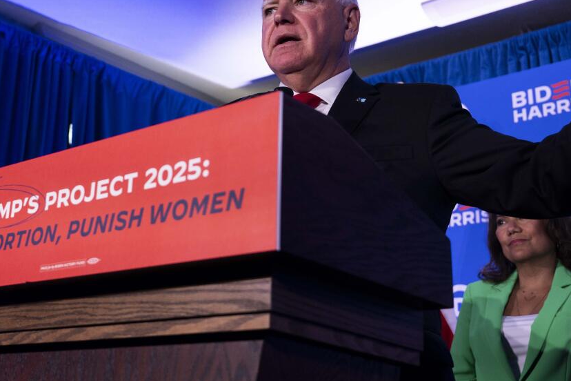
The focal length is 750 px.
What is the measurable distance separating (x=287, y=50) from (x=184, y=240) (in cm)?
88

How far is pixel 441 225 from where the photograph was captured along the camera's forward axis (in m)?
1.25

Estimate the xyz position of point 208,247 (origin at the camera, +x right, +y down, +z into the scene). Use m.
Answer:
(-0.07, 0.05, 0.71)

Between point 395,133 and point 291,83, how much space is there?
0.38m

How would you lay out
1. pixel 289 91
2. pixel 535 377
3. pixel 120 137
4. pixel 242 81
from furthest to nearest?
pixel 242 81
pixel 535 377
pixel 289 91
pixel 120 137

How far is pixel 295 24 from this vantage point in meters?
1.57

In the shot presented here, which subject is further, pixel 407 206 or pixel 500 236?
pixel 500 236

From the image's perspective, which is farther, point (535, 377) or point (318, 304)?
point (535, 377)

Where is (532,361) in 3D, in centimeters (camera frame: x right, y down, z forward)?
(93, 64, 281)

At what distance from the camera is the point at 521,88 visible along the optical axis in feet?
13.1

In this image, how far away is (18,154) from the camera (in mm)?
4629

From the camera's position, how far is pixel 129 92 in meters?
5.36

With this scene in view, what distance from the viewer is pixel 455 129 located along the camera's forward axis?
3.96 feet

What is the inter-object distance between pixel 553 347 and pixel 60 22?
3.63 metres

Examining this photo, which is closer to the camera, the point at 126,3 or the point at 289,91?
the point at 289,91

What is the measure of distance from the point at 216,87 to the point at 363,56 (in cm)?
126

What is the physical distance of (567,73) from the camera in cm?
384

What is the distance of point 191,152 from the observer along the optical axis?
763 millimetres

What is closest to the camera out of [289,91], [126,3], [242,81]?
[289,91]

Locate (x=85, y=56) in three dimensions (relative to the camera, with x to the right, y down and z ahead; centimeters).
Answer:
(-133, -89, 505)

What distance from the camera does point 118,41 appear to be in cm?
517

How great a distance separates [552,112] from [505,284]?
1.10 meters

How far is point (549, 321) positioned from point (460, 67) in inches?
93.8
